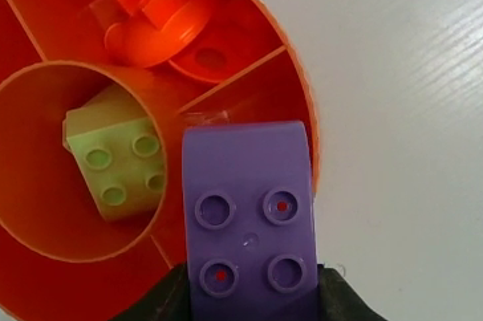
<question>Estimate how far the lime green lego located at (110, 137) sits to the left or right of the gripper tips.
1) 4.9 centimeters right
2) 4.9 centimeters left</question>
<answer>2</answer>
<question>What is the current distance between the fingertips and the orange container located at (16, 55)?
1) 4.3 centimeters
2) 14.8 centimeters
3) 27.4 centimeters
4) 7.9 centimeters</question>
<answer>2</answer>
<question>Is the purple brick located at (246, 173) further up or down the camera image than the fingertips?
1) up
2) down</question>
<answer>1</answer>
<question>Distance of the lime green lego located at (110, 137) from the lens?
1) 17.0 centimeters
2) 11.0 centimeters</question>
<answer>1</answer>
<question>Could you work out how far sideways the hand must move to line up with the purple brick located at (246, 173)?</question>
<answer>0.2 centimeters left.</answer>
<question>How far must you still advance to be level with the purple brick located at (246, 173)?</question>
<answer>0.8 centimeters.</answer>
